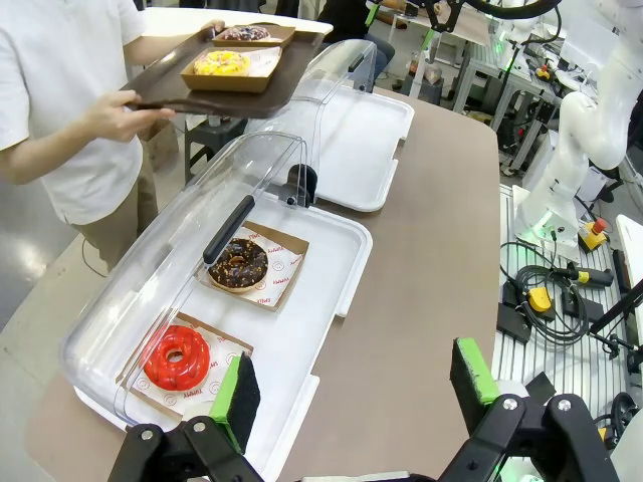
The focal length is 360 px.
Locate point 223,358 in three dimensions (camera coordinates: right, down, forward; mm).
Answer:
(-127, 146, 447)

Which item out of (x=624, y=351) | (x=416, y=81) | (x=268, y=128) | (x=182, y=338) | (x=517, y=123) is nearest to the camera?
(x=182, y=338)

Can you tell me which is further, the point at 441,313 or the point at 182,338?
the point at 441,313

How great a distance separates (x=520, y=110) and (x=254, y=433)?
8.571 ft

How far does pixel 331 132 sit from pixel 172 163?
4.724 feet

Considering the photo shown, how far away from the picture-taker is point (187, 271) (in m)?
0.339

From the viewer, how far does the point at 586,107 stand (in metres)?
0.658

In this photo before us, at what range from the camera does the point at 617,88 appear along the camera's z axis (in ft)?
1.741

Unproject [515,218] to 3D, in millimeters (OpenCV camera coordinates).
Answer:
(560, -81, 945)

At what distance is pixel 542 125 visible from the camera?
6.672 ft

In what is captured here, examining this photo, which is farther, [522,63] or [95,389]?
[522,63]

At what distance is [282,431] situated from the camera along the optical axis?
0.396 meters

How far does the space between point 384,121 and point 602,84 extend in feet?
1.809

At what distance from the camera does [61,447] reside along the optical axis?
341mm

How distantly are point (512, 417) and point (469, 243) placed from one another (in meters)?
0.622

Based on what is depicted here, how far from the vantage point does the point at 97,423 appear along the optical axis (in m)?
0.376

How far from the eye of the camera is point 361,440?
1.385 ft
